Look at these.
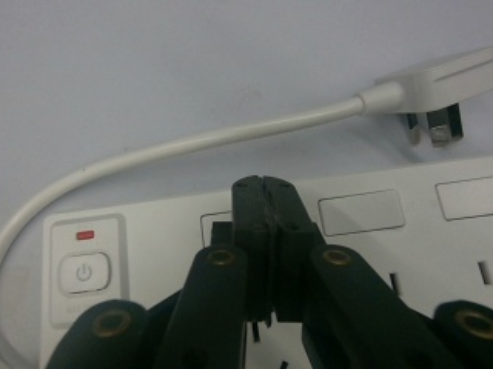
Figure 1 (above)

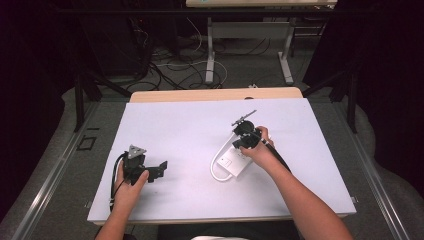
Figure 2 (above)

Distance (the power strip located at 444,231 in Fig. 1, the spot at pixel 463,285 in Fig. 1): 0.019 metres.
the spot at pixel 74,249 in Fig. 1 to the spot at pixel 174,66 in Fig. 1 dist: 0.102 metres.
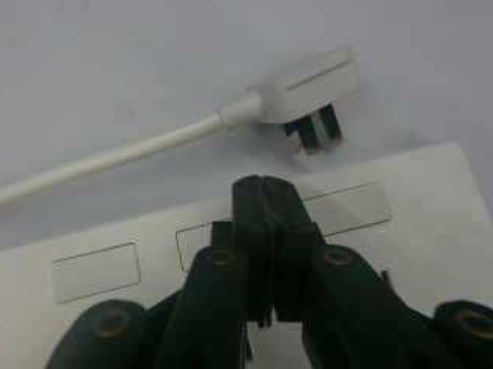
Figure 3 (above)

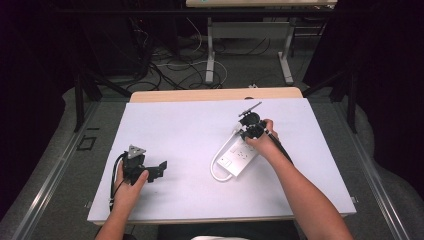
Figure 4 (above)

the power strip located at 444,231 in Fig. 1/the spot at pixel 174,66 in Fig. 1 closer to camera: The power strip located at 444,231 in Fig. 1.
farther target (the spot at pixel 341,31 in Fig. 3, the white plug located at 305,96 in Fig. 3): The spot at pixel 341,31 in Fig. 3.
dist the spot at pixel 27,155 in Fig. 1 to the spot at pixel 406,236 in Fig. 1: 0.173 metres.
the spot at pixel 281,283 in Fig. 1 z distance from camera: 0.077 metres.
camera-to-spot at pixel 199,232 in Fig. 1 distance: 0.124 metres.
